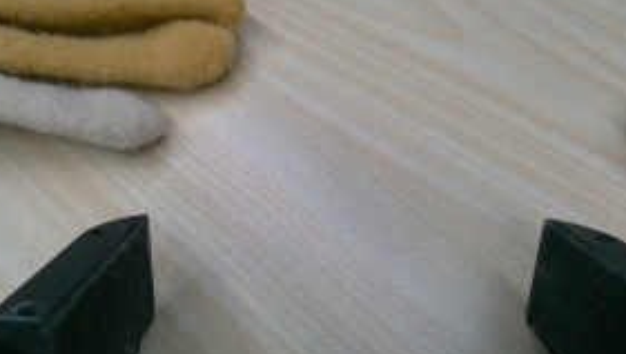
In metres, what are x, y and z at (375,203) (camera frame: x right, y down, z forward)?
(0.015, 0.007, 0.117)

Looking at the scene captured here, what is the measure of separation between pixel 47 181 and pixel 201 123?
4.1cm

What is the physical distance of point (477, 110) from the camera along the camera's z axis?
134mm

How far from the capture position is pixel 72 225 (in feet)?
0.362

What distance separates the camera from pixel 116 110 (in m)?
0.121

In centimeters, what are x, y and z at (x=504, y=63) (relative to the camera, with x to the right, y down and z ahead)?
(5.5, -3.2, 14.3)

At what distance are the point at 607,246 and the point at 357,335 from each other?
0.049m

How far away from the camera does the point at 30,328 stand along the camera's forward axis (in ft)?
0.178

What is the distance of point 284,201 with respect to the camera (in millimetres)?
116

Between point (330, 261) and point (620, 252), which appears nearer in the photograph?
point (620, 252)

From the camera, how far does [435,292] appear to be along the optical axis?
106 millimetres

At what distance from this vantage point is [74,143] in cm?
12.3

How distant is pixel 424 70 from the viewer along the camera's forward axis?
141 mm

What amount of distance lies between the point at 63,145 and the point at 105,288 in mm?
69

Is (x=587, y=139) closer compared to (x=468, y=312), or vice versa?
(x=468, y=312)

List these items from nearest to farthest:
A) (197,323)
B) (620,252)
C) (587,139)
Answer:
(620,252) → (197,323) → (587,139)

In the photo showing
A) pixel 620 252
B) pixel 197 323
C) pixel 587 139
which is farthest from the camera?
pixel 587 139

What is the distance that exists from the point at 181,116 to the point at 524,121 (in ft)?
0.299

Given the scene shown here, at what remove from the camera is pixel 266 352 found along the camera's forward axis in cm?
9.7

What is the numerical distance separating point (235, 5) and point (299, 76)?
0.026m

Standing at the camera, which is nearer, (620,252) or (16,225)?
(620,252)

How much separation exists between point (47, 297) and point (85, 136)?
70 millimetres

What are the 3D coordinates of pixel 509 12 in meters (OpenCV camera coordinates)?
(0.060, -0.051, 0.155)
